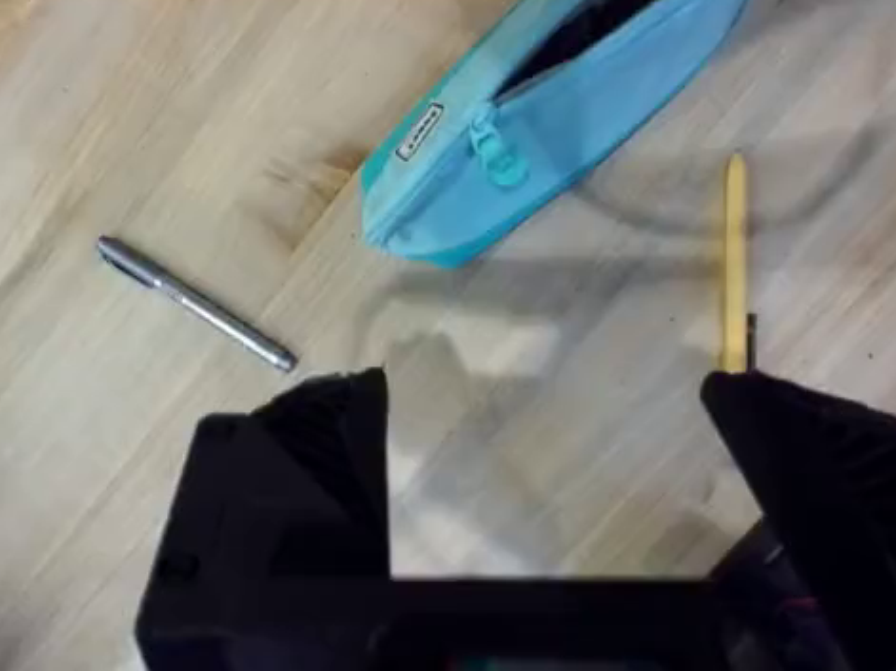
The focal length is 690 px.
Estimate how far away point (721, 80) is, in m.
0.362
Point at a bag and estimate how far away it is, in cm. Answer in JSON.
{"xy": [592, 54], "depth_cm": 28.0}
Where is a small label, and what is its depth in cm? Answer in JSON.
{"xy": [406, 147], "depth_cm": 35.1}
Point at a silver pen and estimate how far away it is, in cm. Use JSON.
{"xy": [118, 253], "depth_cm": 41.6}
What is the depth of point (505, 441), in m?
0.386
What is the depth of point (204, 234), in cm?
41.4
